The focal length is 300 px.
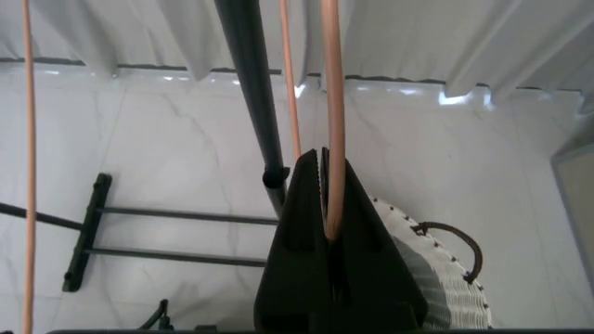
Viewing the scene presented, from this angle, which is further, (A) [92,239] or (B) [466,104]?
(B) [466,104]

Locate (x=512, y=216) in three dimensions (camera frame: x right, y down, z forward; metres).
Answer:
(0.793, 0.177, 1.075)

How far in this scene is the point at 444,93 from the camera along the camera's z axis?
1242mm

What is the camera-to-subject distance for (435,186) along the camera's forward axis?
111.7 centimetres

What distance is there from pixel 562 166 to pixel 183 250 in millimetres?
1417

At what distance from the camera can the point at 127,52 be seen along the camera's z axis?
1225mm

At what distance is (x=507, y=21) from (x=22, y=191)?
68.69 inches

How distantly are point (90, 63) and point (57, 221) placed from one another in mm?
645

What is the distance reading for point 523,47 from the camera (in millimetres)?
996

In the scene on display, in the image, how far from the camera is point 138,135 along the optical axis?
46.72 inches

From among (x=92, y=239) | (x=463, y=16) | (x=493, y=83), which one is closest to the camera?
(x=463, y=16)

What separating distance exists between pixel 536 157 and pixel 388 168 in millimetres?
589

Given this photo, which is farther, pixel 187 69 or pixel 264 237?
pixel 187 69

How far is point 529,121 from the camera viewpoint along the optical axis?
1.202 meters

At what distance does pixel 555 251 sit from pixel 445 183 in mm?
427

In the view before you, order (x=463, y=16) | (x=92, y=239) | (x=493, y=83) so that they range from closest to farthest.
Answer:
(x=463, y=16) → (x=92, y=239) → (x=493, y=83)

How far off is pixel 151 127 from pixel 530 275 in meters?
1.484

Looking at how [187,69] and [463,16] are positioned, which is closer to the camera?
[463,16]

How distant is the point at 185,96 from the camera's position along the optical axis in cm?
124.6

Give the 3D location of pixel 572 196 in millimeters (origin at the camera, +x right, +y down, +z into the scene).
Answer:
(1001, 102, 1064)

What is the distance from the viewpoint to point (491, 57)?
1052mm

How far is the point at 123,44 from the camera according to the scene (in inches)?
46.82

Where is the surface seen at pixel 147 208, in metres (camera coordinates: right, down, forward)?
(-0.535, 0.147, 1.089)
